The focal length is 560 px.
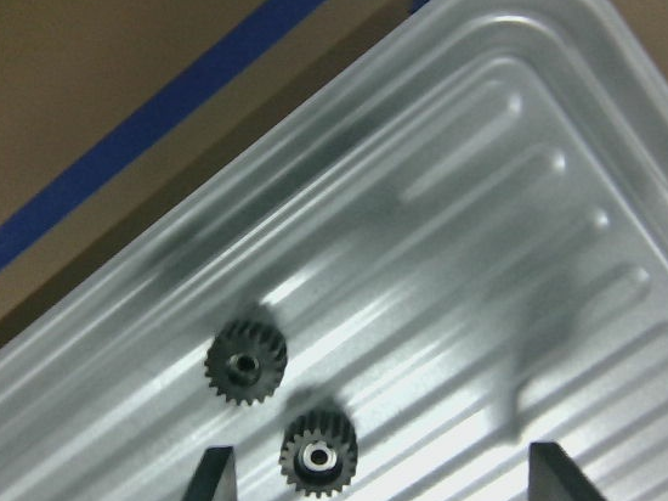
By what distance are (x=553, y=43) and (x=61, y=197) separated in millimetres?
139

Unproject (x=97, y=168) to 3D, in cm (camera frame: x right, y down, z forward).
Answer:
(-6.6, -2.3, 16.0)

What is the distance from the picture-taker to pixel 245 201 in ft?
0.503

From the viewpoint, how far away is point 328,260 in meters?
0.157

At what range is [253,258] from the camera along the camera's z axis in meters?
0.158

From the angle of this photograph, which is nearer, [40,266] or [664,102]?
[664,102]

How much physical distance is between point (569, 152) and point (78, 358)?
14.9 centimetres

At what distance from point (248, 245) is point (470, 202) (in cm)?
6.2

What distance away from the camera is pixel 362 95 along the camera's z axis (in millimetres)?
145

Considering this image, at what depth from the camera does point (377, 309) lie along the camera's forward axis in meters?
0.158

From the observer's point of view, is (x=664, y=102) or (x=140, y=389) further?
(x=140, y=389)

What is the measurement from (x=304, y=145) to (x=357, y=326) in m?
0.052

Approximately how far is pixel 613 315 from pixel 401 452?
2.80 inches

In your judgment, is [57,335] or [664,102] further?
[57,335]

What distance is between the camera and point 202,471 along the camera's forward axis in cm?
13.4

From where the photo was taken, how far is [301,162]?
0.497ft

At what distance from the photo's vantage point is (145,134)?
0.158 metres

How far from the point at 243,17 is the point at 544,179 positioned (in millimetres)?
91

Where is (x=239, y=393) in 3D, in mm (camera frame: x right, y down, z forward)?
(-25, 38, 151)

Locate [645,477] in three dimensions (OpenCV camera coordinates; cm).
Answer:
(9.0, 6.5, 16.0)

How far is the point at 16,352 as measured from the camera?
15.4 centimetres
